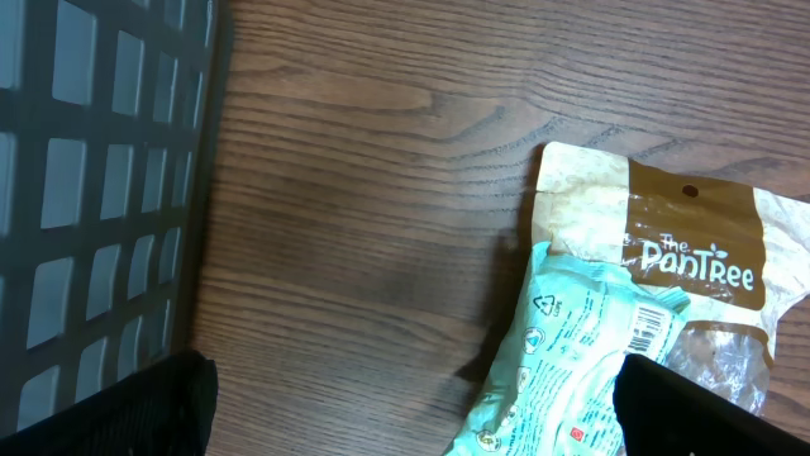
the pale green packet at (x=589, y=321) offset from the fingertips along pointing direction	74 mm
the pale green packet at (x=589, y=321) lateral side vs the fingertips	right
the brown Pantree pouch at (x=704, y=234) left/right of gripper	right
